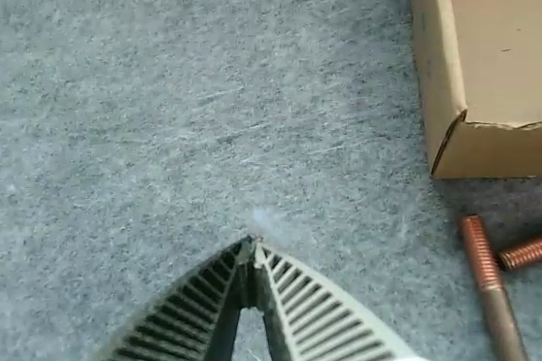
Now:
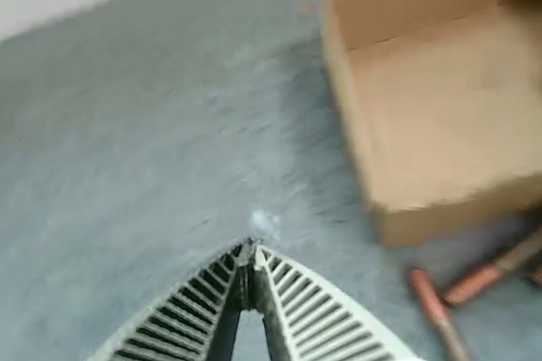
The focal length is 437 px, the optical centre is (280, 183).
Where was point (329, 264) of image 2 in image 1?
[360, 186]
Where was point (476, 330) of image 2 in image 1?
[533, 304]
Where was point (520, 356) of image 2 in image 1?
out of view
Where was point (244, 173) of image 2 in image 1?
[269, 51]
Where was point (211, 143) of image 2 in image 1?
[232, 4]
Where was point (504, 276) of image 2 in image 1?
out of view
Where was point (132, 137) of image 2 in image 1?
out of view
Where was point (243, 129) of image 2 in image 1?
out of view
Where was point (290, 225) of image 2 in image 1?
[319, 129]
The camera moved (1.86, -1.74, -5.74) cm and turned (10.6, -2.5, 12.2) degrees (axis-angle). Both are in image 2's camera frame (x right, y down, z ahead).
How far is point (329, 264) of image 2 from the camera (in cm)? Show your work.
In image 1: (360, 186)
Lens distortion: small
Without the rotation = (360, 186) rotated by (-10.6, 2.5, -12.2) degrees = (389, 248)
Disparity in x = 389 - 329 = 60 px
Pixels from centre = 389 - 280 = 109 px
Depth = (focal length × move right - pixels from centre × move ahead) / disparity = (437 × 1.86 - 109 × (-5.74)) / 60 = (812.82 - (-625.66)) / 60 = 1438.48 / 60 = 24.0 cm
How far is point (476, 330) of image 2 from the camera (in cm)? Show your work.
In image 1: (533, 304)
Lens distortion: small
Without the rotation = (533, 304) rotated by (-10.6, 2.5, -12.2) degrees = (607, 336)
Disparity in x = 607 - 476 = 131 px
Pixels from centre = 607 - 280 = 327 px
Depth = (focal length × move right - pixels from centre × move ahead) / disparity = (437 × 1.86 - 327 × (-5.74)) / 131 = (812.82 - (-1876.98)) / 131 = 2689.8 / 131 = 20.5 cm
